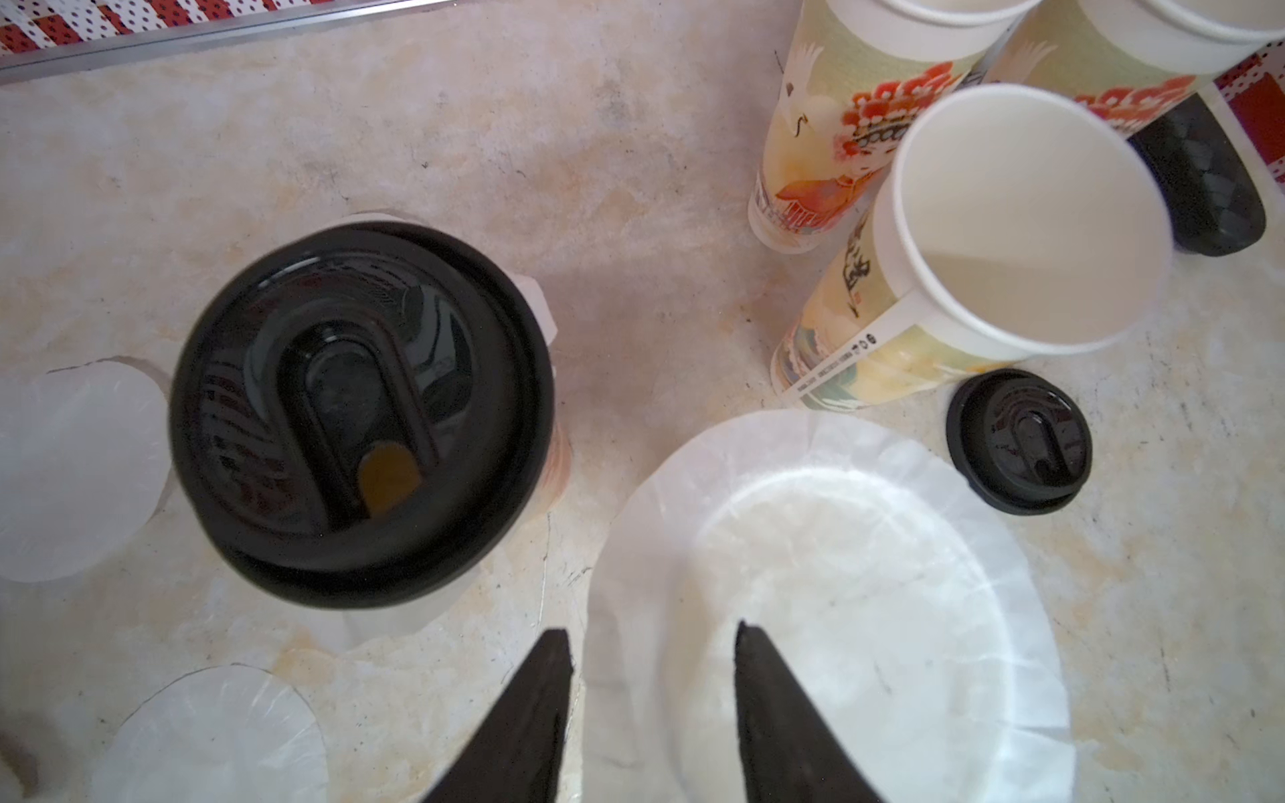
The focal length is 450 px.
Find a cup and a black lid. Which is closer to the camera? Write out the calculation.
Cup: pixel (1073, 249), depth ~ 16.5 cm
Black lid: pixel (368, 346), depth ~ 9.9 cm
Comparison: 9.9 < 16.5
Closer to the camera: black lid
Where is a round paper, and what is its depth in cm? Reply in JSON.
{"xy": [221, 740], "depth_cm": 24.0}
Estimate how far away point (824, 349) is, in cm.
21.2
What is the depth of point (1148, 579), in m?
0.286
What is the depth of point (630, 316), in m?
0.307
